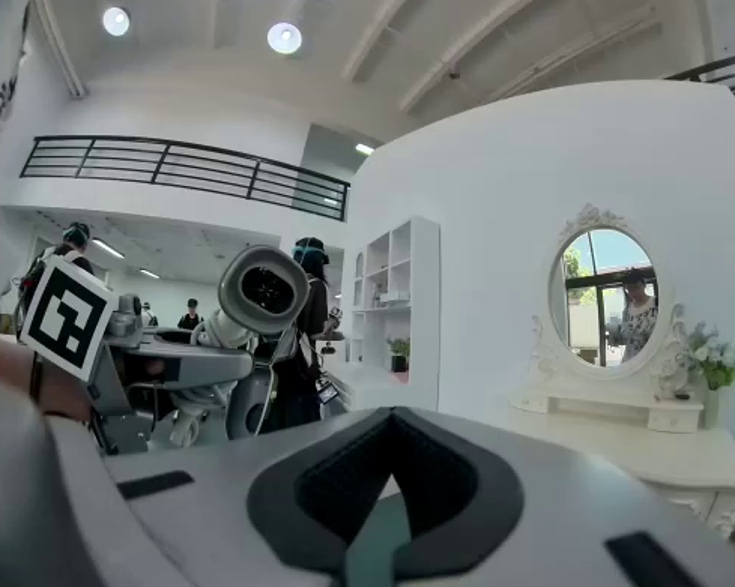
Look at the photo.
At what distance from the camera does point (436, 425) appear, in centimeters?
8.3 centimeters
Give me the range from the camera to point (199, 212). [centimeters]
286.3 centimeters
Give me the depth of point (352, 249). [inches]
126.8 inches
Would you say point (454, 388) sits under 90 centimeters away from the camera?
no
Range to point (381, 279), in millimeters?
1982 millimeters
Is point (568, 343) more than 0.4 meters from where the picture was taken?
yes
